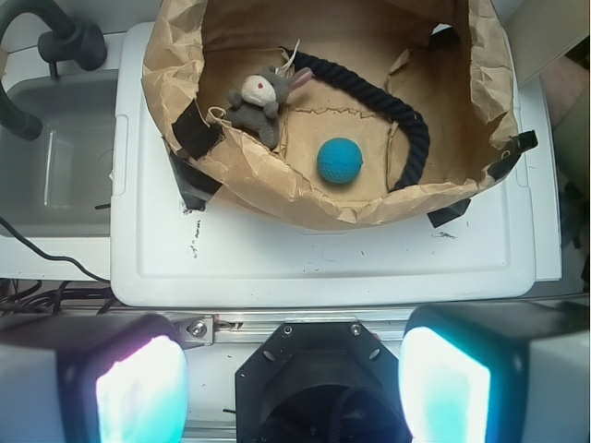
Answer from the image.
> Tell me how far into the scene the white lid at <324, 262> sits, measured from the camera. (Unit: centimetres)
From where the picture was taken, the white lid at <324, 262> is about 29.0 cm away.
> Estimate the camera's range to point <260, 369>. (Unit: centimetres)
Point <260, 369> appears at a camera distance of 26.3 cm.
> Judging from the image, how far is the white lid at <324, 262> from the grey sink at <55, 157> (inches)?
The direct distance between the white lid at <324, 262> and the grey sink at <55, 157> works out to 14.6 in.
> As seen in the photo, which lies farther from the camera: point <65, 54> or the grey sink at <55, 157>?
Depth comparison of point <65, 54> and the grey sink at <55, 157>: the farther is the grey sink at <55, 157>.
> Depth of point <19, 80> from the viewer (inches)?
The distance from the camera to point <19, 80> is 13.2 in.
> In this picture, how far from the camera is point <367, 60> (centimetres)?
The range from the camera to point <367, 60> is 30.2 cm.
